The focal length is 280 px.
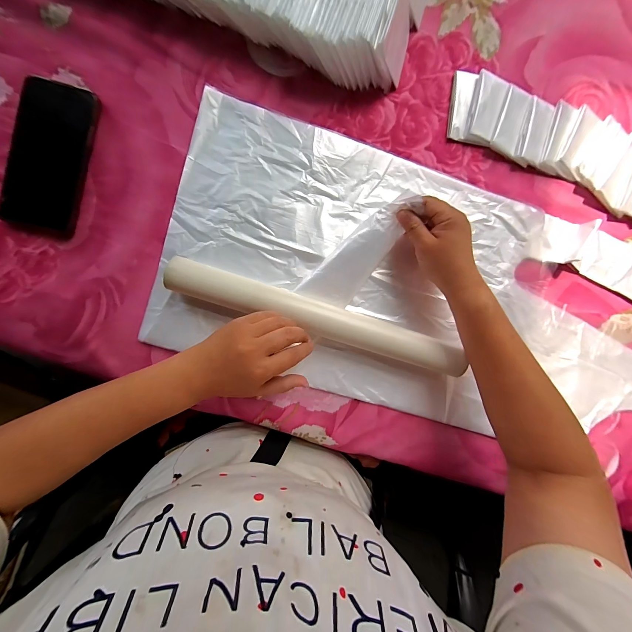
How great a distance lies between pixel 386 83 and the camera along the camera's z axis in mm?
340

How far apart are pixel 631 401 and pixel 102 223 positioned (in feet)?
2.378

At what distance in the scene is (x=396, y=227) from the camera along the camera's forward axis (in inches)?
12.97

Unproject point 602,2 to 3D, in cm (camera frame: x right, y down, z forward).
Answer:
(36.9, -40.4, 36.0)

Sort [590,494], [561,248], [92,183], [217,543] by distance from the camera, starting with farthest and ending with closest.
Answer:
[561,248]
[92,183]
[590,494]
[217,543]

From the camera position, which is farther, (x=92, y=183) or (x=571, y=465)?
(x=92, y=183)

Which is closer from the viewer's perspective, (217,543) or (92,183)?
(217,543)

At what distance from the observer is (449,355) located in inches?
12.91

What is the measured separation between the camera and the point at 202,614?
16.1 cm

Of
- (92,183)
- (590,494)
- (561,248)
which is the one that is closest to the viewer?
(590,494)

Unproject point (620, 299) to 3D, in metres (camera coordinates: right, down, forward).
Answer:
(0.416, -0.023, 0.382)

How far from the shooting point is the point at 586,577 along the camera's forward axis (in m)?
0.186

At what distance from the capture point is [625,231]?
38.0 centimetres

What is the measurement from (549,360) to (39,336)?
641 mm

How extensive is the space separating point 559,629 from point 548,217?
0.405 metres

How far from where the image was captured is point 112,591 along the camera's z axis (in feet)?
0.544

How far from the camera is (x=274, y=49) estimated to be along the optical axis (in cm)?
33.5

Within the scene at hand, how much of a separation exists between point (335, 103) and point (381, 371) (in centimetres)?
34.0

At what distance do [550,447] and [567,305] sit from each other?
23.4cm

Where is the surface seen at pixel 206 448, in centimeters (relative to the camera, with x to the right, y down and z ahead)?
(-14.1, 17.0, 35.9)

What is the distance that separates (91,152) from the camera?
318 millimetres

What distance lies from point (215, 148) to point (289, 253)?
0.484 ft
